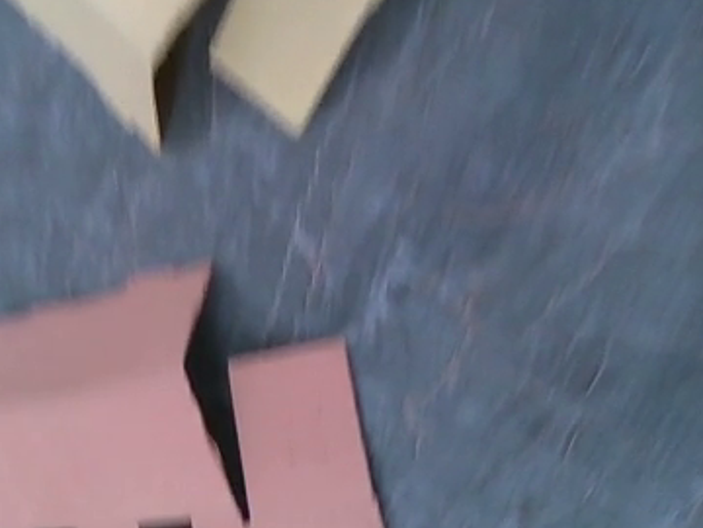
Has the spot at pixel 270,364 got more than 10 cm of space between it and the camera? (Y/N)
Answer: Y
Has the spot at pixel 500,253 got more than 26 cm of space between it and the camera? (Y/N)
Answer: N
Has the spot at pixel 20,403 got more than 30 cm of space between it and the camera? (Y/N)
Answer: N
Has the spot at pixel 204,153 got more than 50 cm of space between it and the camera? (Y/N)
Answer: N
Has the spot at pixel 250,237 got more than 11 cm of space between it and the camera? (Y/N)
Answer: Y
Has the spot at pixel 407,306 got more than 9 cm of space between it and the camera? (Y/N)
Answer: Y
